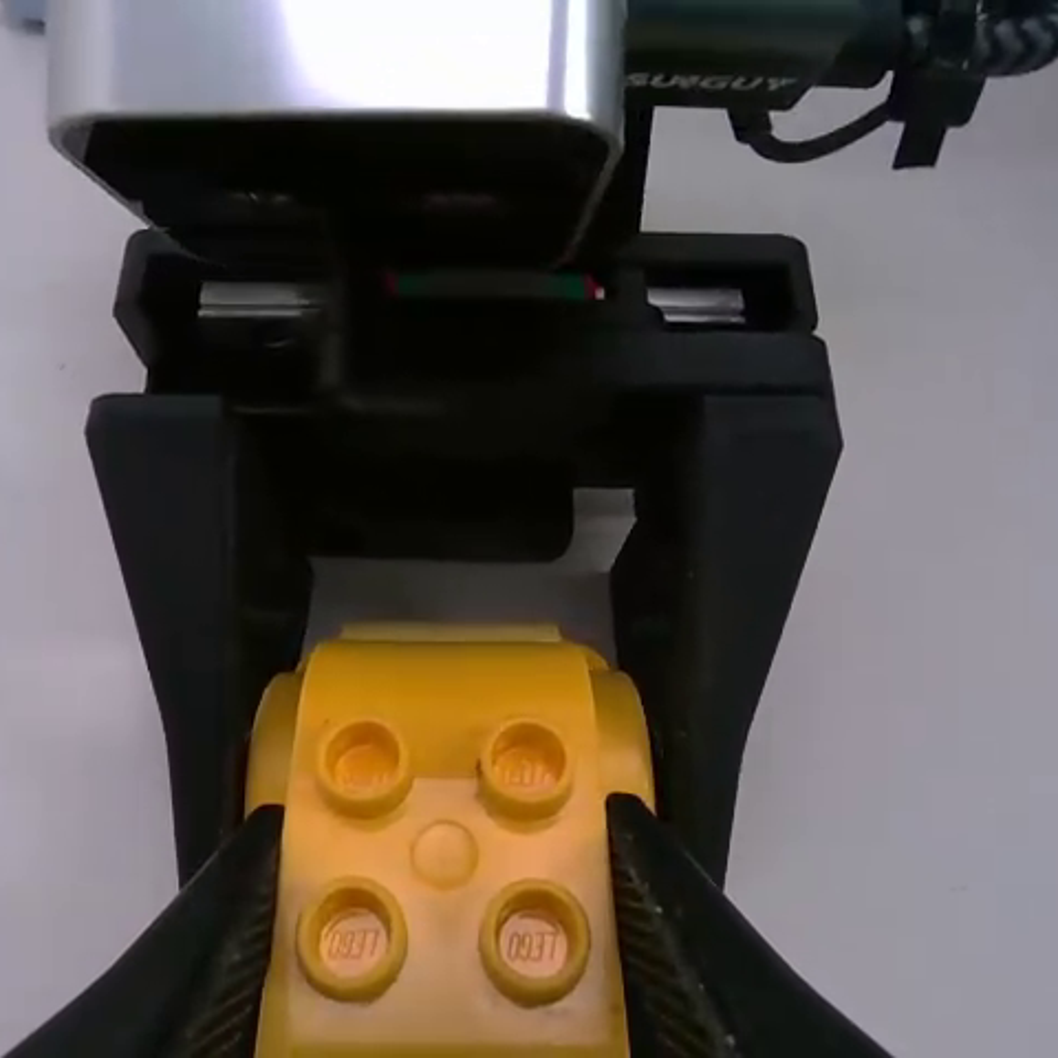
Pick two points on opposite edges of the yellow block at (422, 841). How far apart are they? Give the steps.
Real span ≈ 3.2 cm
Edge pixels: (283, 841), (605, 841)
Span in the image = 605 - 283 = 322 px
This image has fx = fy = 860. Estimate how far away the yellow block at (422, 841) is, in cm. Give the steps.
Depth = focal length * real span / span in the image = 860 * 3.2 / 322 = 8.5 cm
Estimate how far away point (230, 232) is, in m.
0.109
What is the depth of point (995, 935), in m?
0.128
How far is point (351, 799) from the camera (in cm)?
8.4
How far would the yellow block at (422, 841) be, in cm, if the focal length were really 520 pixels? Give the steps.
Depth = focal length * real span / span in the image = 520 * 3.2 / 322 = 5.2 cm
